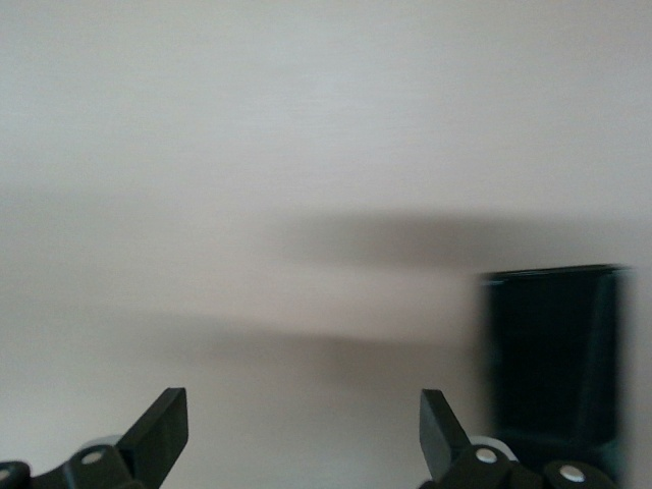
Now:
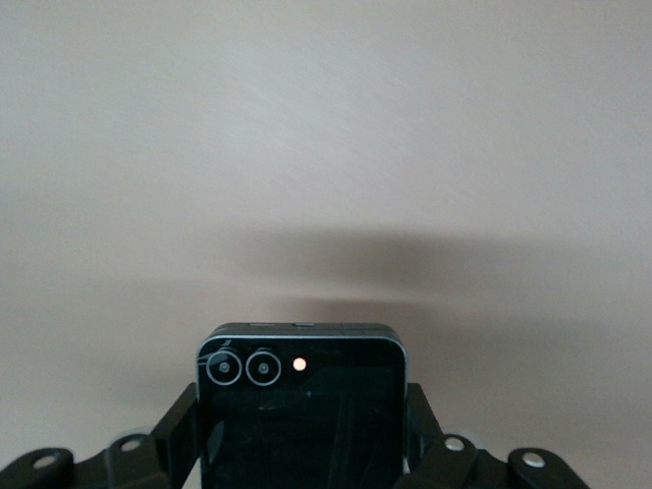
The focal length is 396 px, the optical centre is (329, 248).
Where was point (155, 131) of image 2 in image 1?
[24, 109]
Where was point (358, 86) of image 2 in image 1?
[210, 45]
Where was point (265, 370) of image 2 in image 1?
moved
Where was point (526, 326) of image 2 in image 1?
[411, 294]
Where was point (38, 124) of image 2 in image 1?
out of view
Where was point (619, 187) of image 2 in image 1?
[500, 136]
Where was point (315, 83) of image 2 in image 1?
[167, 46]
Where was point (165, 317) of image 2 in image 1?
[58, 294]
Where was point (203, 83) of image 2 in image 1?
[61, 55]
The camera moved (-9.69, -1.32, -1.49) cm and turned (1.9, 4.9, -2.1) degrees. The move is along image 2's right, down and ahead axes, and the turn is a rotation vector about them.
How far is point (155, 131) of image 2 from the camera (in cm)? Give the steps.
Same point in image 1: (24, 109)
Lens distortion: small
Corrected for the turn = (24, 109) rotated by (-1.9, -4.9, 2.1) degrees = (-24, 102)
Disparity in x = -24 - 155 = -179 px
Pixels from centre = -24 - 329 = -353 px
Depth = (focal length × move right - pixels from centre × move ahead) / disparity = (396 × (-9.69) - (-353) × (-1.49)) / (-179) = (-3837.24 - 525.97) / (-179) = -4363.21 / (-179) = 24.4 cm
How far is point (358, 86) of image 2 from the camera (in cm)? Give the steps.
Same point in image 1: (210, 45)
Lens distortion: small
Corrected for the turn = (210, 45) rotated by (-1.9, -4.9, 2.1) degrees = (182, 51)
Disparity in x = 182 - 358 = -176 px
Pixels from centre = 182 - 329 = -147 px
Depth = (focal length × move right - pixels from centre × move ahead) / disparity = (396 × (-9.69) - (-147) × (-1.49)) / (-176) = (-3837.24 - 219.03) / (-176) = -4056.27 / (-176) = 23.0 cm
